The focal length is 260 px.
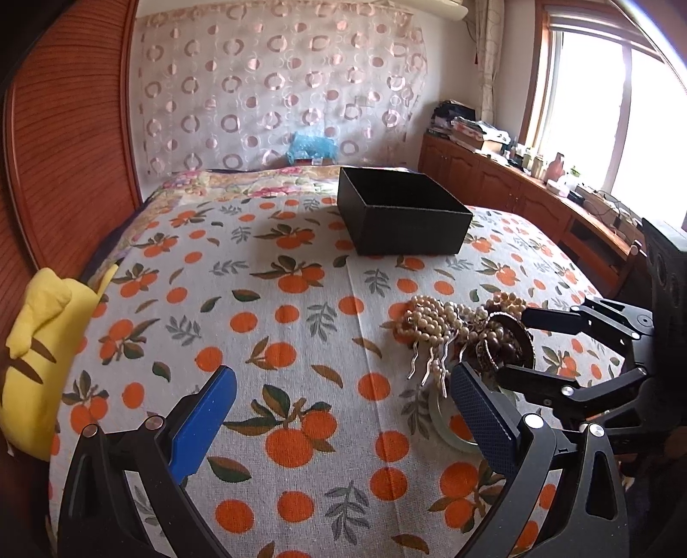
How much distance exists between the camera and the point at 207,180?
3.664 feet

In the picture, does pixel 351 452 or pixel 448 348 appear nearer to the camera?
pixel 351 452

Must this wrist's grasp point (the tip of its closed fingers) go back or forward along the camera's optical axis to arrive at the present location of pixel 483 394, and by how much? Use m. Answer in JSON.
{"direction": "back", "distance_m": 0.048}

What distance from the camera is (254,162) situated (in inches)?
71.03

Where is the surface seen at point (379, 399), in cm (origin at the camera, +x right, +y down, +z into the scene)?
(2.3, 6.8, 15.7)

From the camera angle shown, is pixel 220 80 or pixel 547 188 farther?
pixel 220 80

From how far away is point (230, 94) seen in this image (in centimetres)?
138.1

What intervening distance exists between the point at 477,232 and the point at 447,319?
0.737ft

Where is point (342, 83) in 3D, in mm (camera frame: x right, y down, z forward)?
(-3, -1585, 1541)

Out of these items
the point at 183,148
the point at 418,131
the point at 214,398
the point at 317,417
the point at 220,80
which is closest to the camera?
the point at 214,398

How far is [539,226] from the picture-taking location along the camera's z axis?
1122mm

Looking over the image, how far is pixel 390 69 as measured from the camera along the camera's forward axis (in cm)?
148.9

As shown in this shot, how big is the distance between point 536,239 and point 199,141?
2.12m

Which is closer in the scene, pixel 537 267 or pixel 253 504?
pixel 253 504

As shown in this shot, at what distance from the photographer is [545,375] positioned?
11.2 centimetres

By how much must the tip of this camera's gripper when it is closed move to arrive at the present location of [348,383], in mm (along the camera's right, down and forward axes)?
(4, 24, 34)

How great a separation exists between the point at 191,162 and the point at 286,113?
0.83 meters

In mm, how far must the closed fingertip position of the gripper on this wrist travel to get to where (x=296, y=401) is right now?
48

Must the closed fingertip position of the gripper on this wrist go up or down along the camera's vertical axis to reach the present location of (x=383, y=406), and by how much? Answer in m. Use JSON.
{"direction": "down", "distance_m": 0.037}

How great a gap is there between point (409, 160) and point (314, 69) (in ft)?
3.75

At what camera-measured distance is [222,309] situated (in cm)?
19.8

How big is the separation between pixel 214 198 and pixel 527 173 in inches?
73.18

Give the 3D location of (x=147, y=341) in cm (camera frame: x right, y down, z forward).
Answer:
(-15.4, 3.8, 16.4)

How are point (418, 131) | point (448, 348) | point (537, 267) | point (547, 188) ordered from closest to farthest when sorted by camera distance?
point (448, 348) → point (537, 267) → point (547, 188) → point (418, 131)

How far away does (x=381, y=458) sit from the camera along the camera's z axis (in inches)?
5.07

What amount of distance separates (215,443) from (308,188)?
1196mm

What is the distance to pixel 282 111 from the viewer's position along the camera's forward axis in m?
1.61
